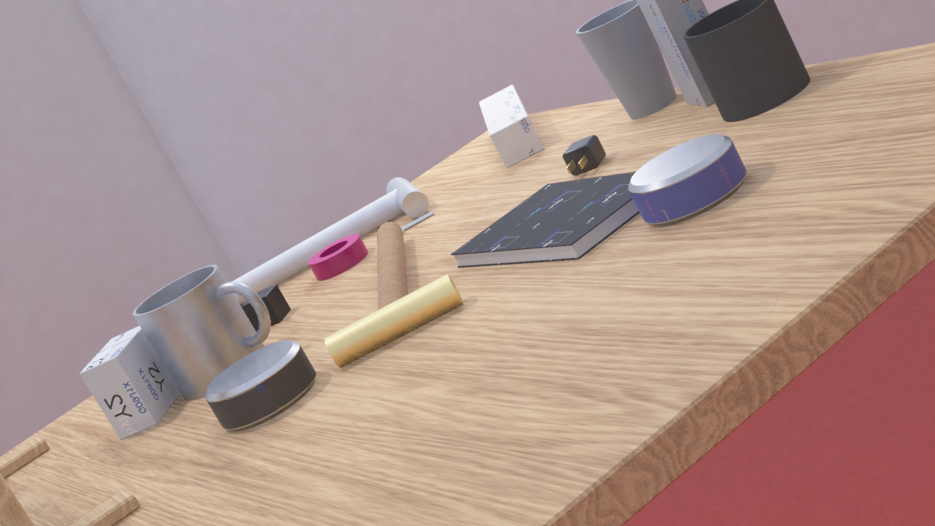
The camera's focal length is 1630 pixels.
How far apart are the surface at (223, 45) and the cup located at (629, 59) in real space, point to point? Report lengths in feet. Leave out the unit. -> 12.5
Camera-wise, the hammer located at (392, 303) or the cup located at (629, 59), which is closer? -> hammer
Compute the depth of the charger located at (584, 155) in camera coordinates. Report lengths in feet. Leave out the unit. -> 4.8
